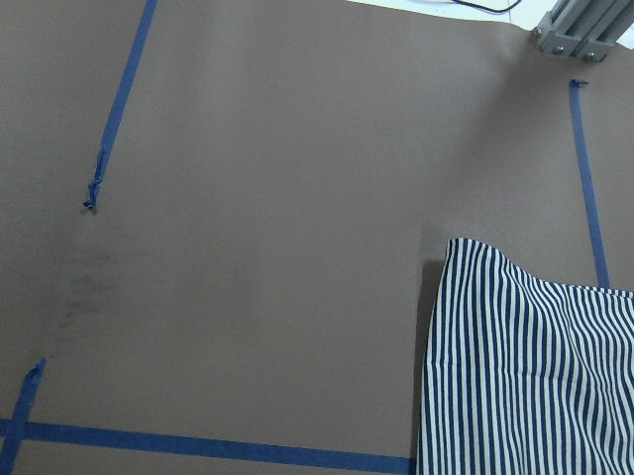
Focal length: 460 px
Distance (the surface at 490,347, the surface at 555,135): 21.1 centimeters
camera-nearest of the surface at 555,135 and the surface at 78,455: the surface at 78,455
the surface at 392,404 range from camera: 30.7 centimeters
